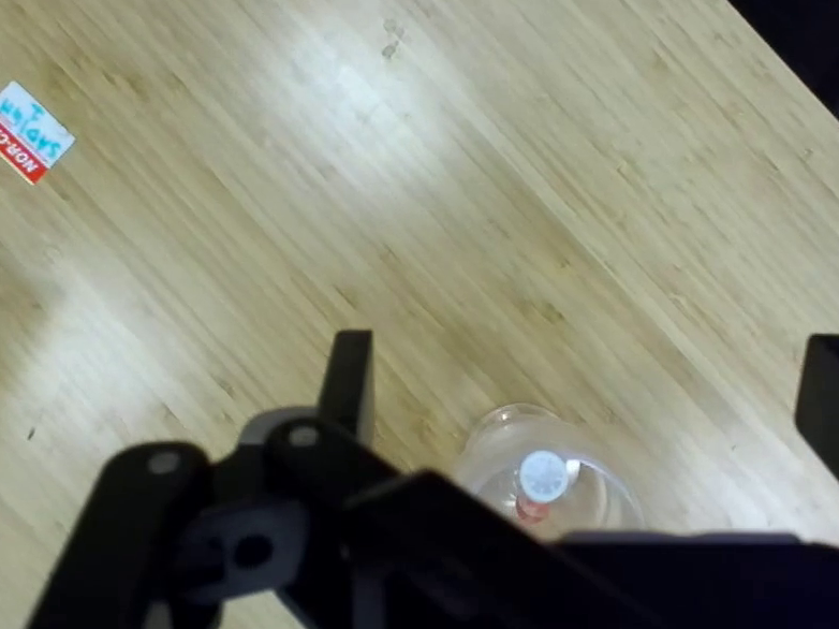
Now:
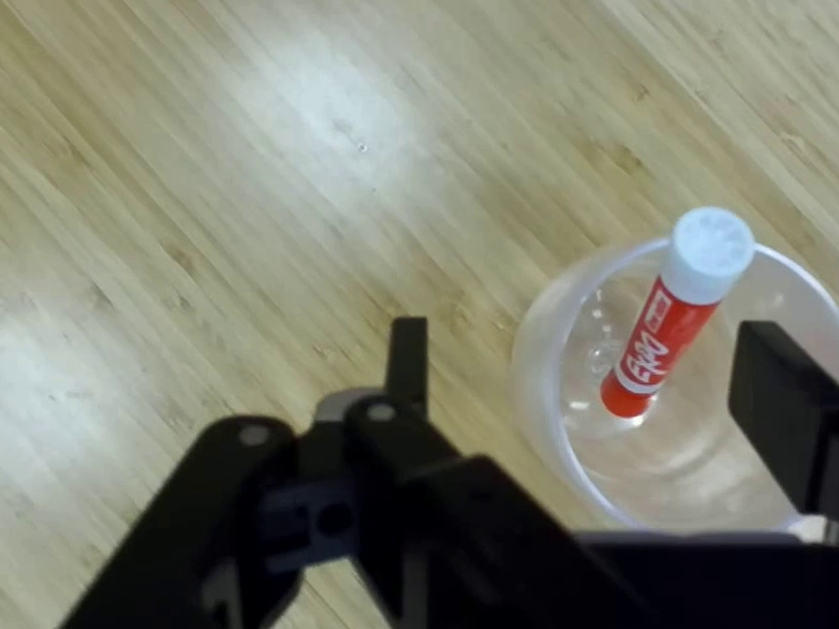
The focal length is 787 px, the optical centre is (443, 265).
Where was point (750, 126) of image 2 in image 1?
[646, 288]
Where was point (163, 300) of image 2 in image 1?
[213, 415]
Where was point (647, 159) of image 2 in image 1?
[567, 313]
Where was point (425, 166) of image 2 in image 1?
[401, 319]
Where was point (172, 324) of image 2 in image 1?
[219, 433]
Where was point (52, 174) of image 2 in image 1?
[130, 323]
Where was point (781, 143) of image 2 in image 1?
[669, 301]
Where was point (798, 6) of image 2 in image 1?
[686, 196]
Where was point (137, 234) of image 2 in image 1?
[193, 367]
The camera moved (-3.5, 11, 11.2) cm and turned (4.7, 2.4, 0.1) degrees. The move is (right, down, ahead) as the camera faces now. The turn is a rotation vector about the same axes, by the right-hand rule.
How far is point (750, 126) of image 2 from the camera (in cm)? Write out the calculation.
In image 1: (646, 288)
Lens distortion: small
Corrected for the turn = (646, 288) rotated by (-4.7, -2.4, -0.1) degrees = (612, 352)
Shift in y = 352 - 126 = 226 px
Pixels from centre = 352 - 265 = 87 px
Depth = (focal length * move down - pixels from centre * move ahead) / shift = (787 * 11 - 87 * 11.2) / 226 = (8657 - 974.4) / 226 = 7682.6 / 226 = 34.0 cm
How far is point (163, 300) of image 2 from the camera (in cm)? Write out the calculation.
In image 1: (213, 415)
Lens distortion: small
Corrected for the turn = (213, 415) rotated by (-4.7, -2.4, -0.1) degrees = (172, 486)
Shift in y = 486 - 300 = 186 px
Pixels from centre = 486 - 265 = 221 px
Depth = (focal length * move down - pixels from centre * move ahead) / shift = (787 * 11 - 221 * 11.2) / 186 = (8657 - 2475.2) / 186 = 6181.8 / 186 = 33.2 cm
